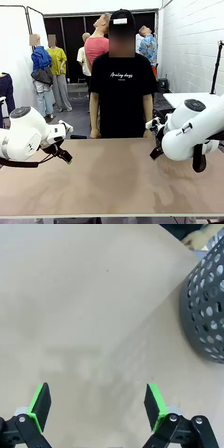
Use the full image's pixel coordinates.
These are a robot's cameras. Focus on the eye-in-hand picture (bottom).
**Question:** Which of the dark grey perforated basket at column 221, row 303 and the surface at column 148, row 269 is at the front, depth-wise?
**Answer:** dark grey perforated basket at column 221, row 303

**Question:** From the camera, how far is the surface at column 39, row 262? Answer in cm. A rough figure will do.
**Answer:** 24

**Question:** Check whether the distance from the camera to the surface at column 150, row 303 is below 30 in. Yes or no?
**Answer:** Yes.

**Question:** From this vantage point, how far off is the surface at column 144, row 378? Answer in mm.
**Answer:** 260

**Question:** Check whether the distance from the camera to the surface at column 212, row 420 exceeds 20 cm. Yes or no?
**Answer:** Yes.

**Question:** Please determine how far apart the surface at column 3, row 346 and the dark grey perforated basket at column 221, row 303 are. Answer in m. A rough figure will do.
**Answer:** 0.30

